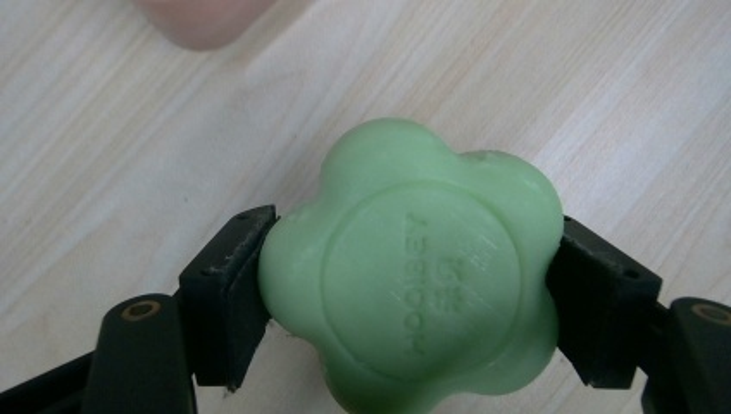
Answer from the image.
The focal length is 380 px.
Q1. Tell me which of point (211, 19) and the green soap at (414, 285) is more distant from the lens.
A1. point (211, 19)

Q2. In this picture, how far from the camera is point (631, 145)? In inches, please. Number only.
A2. 5.6

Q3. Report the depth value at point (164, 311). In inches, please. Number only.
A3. 2.5

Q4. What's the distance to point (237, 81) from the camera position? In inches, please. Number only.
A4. 5.5

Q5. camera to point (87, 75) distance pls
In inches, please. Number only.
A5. 5.5

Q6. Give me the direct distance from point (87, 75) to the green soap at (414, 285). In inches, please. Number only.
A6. 5.9

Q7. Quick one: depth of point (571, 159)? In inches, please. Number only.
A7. 5.6

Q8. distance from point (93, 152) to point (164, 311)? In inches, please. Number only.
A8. 4.3

